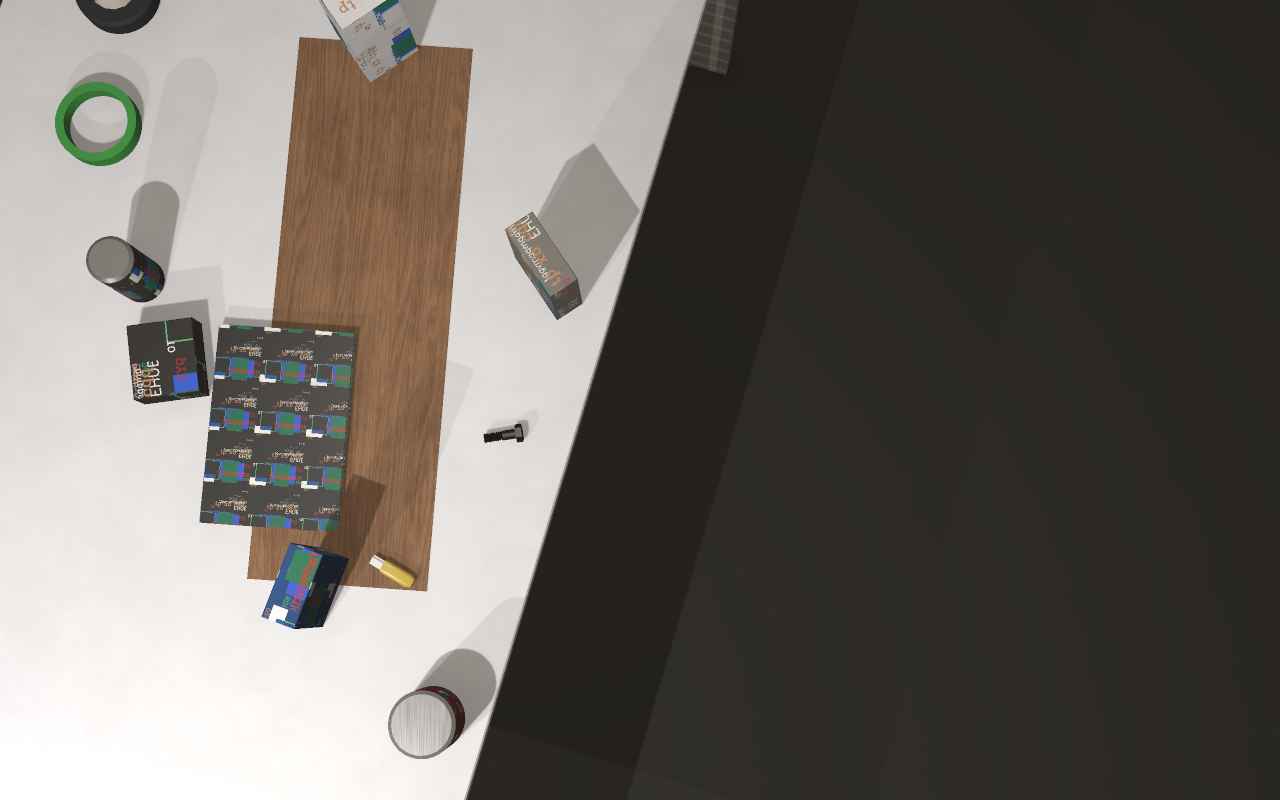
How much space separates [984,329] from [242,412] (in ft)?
4.741

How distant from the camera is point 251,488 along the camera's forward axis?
199.3 cm

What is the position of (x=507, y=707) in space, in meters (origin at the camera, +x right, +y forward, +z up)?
(-0.224, 2.900, -0.519)

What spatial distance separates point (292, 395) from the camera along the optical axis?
6.579 ft

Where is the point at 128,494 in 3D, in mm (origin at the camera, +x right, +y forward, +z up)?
(-599, 2009, -111)

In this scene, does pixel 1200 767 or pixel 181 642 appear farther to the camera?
pixel 1200 767

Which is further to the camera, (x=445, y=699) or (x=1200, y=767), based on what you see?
(x=1200, y=767)

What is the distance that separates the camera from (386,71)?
206.7 centimetres

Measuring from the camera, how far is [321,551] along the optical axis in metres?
1.907

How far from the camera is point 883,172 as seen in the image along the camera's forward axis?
9.868 feet

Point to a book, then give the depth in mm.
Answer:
(278, 428), 2001 mm

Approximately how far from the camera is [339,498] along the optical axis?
2001 mm

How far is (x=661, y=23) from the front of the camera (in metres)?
2.075

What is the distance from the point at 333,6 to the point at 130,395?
522 mm

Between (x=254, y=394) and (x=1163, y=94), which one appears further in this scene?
(x=1163, y=94)

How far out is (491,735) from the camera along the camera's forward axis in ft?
9.498

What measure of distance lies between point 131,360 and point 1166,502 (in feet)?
5.852

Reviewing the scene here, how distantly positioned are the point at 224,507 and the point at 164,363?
0.180 meters
